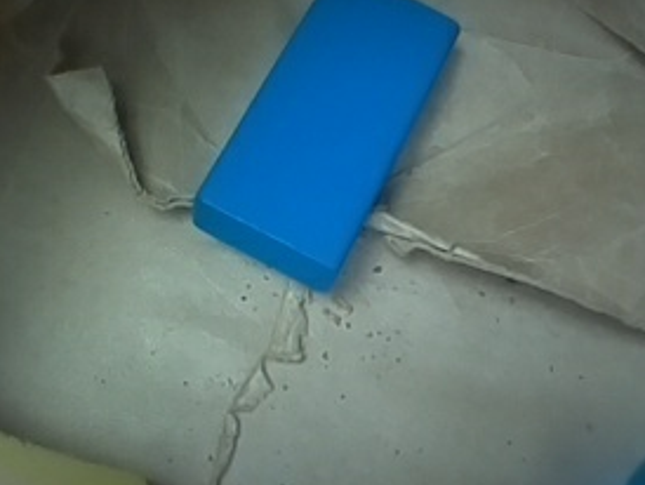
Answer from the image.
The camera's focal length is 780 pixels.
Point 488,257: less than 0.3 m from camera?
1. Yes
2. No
1.
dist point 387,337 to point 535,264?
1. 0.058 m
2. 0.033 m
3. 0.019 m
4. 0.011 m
2.
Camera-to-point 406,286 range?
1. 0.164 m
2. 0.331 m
1.
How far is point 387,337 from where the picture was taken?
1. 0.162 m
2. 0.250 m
1.
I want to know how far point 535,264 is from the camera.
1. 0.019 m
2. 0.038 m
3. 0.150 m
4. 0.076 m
3.
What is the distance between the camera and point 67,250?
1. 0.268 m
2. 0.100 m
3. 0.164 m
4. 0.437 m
3.
